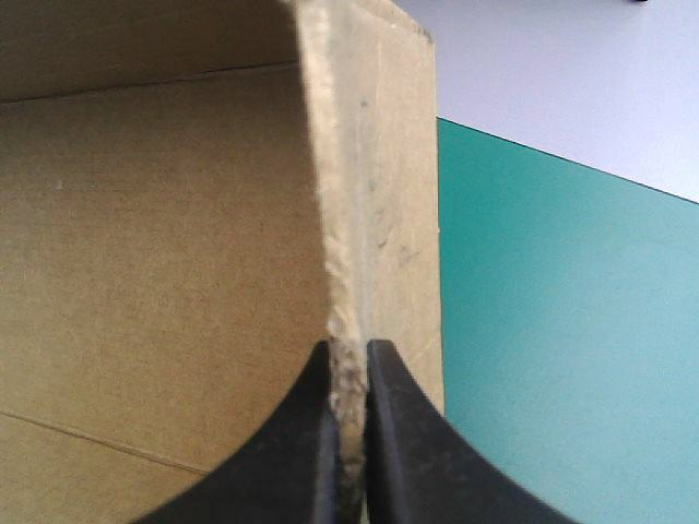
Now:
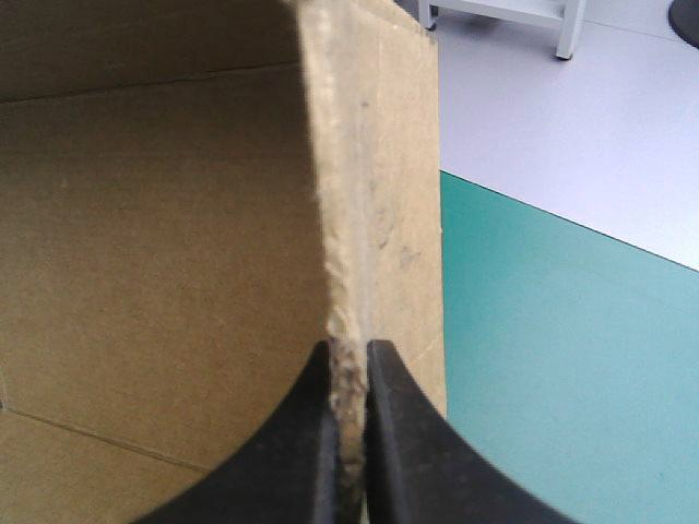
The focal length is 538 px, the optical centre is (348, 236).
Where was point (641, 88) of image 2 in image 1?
out of view
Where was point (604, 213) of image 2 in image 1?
[687, 167]
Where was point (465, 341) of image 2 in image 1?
[522, 333]
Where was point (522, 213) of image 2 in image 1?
[589, 180]
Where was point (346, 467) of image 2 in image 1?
on the gripper
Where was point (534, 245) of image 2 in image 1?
[604, 217]
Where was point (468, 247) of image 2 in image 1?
[524, 222]
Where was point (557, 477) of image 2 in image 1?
[635, 496]
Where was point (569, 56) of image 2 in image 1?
out of view
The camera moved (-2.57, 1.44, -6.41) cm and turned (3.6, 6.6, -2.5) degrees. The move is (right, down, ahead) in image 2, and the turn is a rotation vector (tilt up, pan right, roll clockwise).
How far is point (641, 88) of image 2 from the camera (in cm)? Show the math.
In image 1: out of view, so can't triangulate
Depth by eye ≈ 216.9 cm
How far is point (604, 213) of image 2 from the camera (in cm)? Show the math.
In image 1: (687, 167)
Lens distortion: small
Corrected for the turn = (687, 167) rotated by (-3.6, -6.6, 2.5) degrees = (606, 217)
Disparity in y = 217 - 213 = 4 px, too small to triangulate
Depth by eye ≈ 181.9 cm
